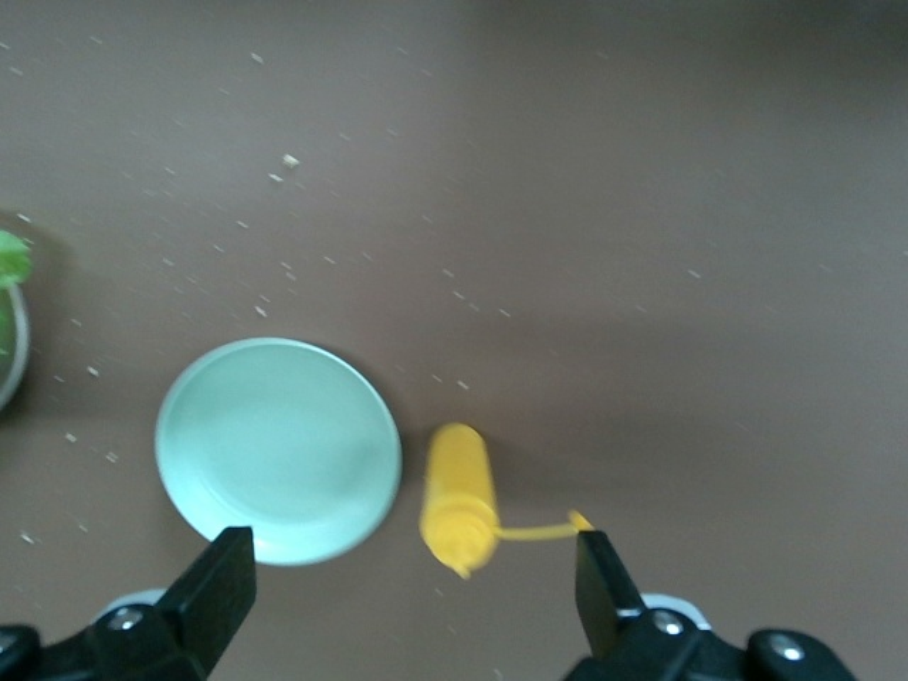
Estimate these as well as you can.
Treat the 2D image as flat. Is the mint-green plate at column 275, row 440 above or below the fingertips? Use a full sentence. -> In the 2D image, the mint-green plate at column 275, row 440 is above the fingertips.
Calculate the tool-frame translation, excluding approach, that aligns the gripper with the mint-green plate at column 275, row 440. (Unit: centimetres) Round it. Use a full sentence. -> The gripper should go 14 centimetres to the left and 6 centimetres down.
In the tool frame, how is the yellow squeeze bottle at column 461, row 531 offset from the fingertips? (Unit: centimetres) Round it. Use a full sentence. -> You'd move 1 centimetre to the right, 7 centimetres down and 16 centimetres forward.
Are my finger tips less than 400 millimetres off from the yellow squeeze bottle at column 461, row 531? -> Yes.
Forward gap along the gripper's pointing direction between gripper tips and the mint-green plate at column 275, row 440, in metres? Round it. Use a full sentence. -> The forward distance from the fingertips along the tool axis to the mint-green plate at column 275, row 440 is 0.30 metres.
